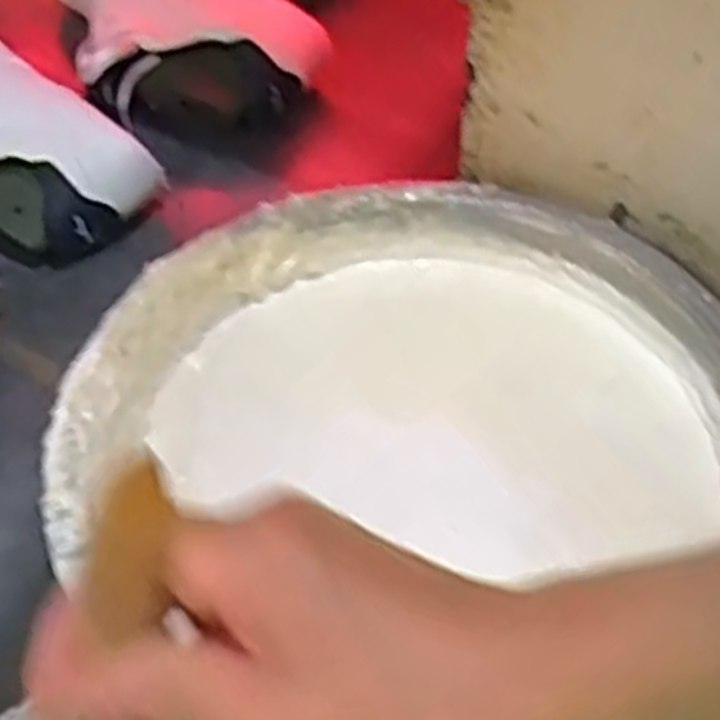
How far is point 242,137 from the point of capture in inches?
31.01

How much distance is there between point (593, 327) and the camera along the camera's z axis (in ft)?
1.877

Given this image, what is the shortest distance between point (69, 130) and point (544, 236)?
33.3cm

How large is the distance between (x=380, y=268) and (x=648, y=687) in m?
0.366

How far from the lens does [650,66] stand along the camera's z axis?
0.515m

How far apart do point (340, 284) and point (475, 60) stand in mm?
145

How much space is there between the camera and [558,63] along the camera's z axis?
54.6 centimetres

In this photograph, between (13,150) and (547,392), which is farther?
(13,150)

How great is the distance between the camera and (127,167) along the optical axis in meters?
0.711

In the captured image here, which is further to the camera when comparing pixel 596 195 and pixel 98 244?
pixel 98 244

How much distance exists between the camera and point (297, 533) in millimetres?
265

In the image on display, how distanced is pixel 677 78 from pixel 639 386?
15.9 centimetres

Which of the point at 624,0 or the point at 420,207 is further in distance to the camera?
the point at 420,207

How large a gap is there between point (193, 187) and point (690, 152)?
36.8cm

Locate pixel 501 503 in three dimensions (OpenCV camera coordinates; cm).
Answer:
(6.8, 6.8, 50.3)

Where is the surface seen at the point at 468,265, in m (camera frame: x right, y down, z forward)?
(0.061, -0.053, 0.592)

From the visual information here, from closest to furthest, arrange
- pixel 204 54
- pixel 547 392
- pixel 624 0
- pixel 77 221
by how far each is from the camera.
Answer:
pixel 624 0, pixel 547 392, pixel 77 221, pixel 204 54

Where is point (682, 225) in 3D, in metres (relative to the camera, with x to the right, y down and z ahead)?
(0.179, -0.074, 0.573)

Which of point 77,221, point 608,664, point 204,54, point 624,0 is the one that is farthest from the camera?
point 204,54

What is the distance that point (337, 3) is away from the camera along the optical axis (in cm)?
87.5

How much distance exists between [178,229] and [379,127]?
17.6 cm

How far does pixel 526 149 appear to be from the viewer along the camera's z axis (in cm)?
59.6

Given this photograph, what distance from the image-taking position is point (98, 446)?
489mm
